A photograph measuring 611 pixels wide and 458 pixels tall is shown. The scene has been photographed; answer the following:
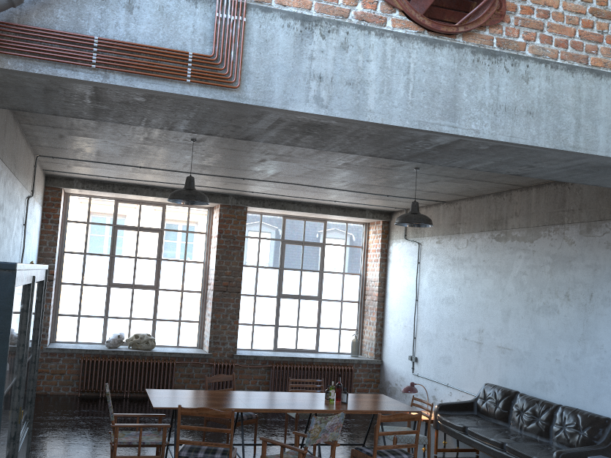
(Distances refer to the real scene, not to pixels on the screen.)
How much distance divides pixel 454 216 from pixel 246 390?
16.8ft

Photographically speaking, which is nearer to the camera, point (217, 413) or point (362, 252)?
point (217, 413)

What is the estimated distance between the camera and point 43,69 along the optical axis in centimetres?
381

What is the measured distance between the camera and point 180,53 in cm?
405

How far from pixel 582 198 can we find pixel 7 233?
275 inches

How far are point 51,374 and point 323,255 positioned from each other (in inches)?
232

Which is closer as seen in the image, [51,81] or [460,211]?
[51,81]

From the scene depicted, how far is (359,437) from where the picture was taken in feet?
32.8

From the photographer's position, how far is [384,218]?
13.5 m

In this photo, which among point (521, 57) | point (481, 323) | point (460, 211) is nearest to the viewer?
point (521, 57)

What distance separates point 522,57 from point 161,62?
2661 millimetres

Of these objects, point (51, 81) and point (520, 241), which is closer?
point (51, 81)

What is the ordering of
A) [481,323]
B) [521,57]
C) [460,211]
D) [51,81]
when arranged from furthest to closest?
[460,211] → [481,323] → [521,57] → [51,81]

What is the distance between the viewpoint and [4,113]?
624 centimetres

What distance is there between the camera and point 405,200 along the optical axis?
464 inches

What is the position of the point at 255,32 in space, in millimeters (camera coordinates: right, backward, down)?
(-326, -4239, -1285)

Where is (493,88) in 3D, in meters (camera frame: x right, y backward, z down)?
(1.37, -4.78, -1.03)

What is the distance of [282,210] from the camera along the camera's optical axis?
1288cm

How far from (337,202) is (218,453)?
686 centimetres

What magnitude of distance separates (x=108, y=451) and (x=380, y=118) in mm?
5931

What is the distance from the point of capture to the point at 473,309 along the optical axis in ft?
34.2

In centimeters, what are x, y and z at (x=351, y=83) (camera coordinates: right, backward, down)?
(31, -443, -99)

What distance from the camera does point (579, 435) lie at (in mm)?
7437
